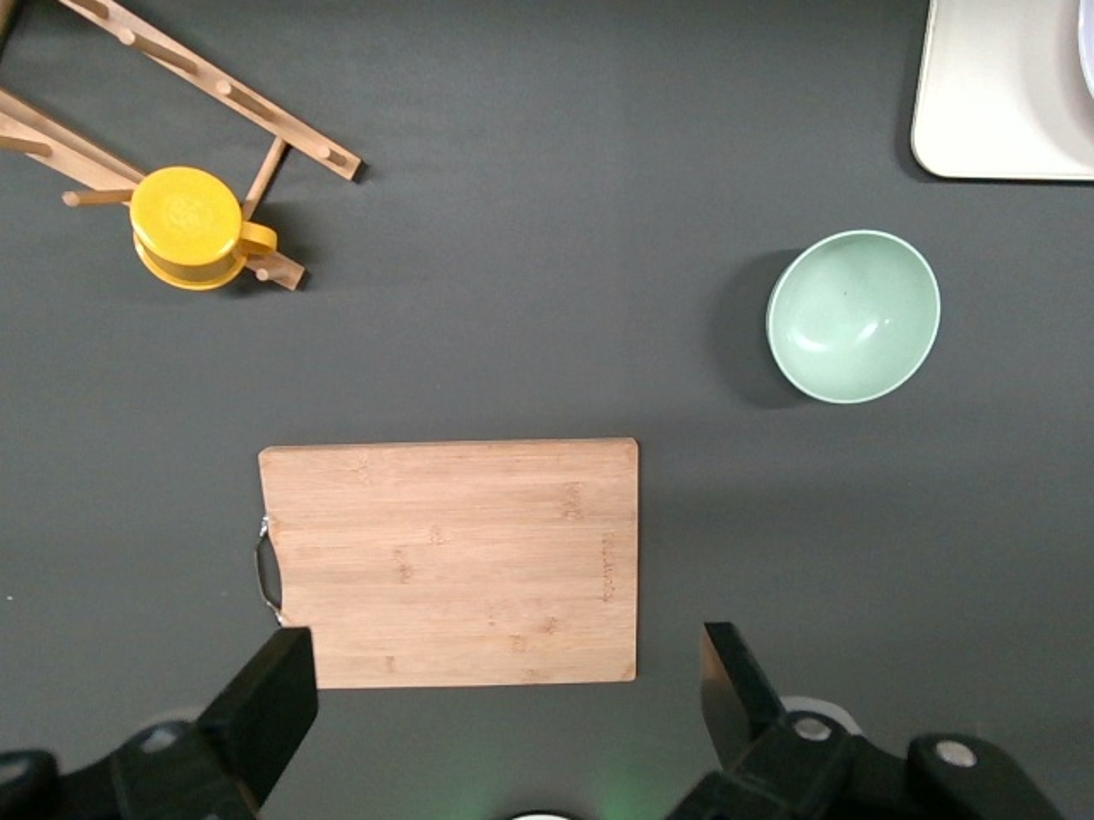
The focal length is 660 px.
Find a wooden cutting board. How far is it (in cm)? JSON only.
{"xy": [457, 562], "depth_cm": 60.0}
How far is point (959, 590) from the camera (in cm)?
62.7
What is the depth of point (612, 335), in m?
0.566
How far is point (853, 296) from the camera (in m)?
0.547
